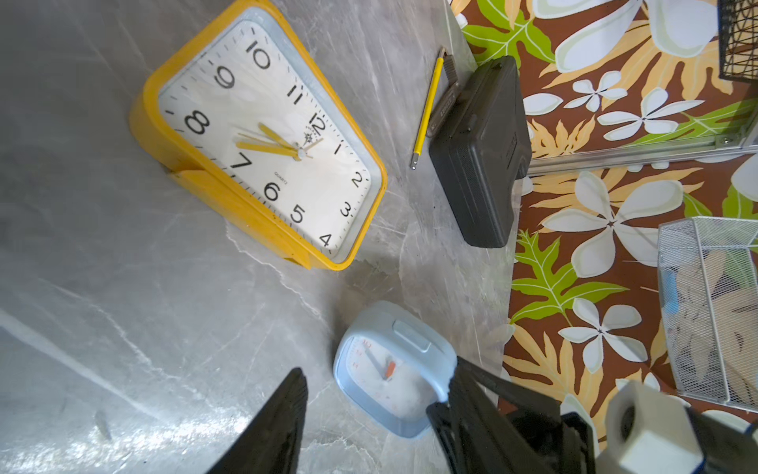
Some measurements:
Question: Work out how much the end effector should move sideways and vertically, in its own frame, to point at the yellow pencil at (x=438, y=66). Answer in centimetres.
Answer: You'd move 8.3 cm right and 11.5 cm up.

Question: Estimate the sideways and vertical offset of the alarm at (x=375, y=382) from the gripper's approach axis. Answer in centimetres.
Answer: It's 0.2 cm left and 12.1 cm down in the gripper's frame.

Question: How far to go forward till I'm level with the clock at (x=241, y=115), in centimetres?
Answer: 10.2 cm.

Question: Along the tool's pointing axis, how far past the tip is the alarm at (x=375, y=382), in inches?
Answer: That'd be 3.4 in.

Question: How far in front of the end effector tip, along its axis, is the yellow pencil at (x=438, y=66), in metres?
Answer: Approximately 0.353 m.

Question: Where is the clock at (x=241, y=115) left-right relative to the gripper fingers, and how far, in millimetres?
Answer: Roughly 78 mm left for the clock at (x=241, y=115).

